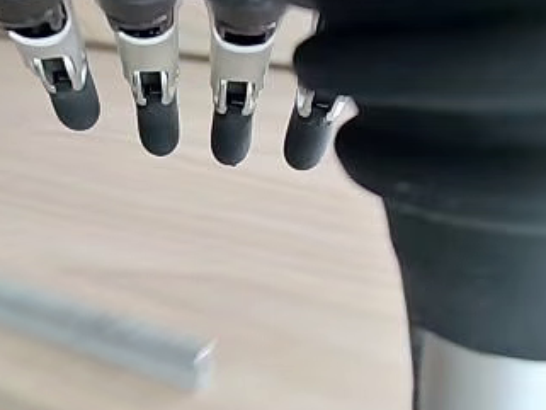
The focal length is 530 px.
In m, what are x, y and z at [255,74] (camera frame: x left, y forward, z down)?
(0.006, 0.166, -0.038)

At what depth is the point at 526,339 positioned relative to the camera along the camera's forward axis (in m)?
0.067

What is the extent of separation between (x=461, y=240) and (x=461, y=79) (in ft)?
0.059

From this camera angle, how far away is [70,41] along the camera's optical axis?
0.147m

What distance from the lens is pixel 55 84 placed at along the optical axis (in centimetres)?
16.1

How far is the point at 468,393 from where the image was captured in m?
0.074

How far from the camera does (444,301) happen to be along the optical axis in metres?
0.070

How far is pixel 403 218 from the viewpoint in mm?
69

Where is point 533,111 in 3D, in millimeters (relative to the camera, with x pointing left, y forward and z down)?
(-24, 57, -8)

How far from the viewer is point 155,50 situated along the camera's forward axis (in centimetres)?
15.5

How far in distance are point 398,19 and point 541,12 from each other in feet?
0.041

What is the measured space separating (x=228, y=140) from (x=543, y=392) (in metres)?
0.138

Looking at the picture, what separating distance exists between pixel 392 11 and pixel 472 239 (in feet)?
0.085

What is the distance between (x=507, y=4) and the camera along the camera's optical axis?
55mm

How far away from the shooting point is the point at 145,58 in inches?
6.20

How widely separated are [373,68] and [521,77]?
0.014 meters

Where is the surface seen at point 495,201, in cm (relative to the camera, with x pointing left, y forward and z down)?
(-2.3, 6.0, 0.0)
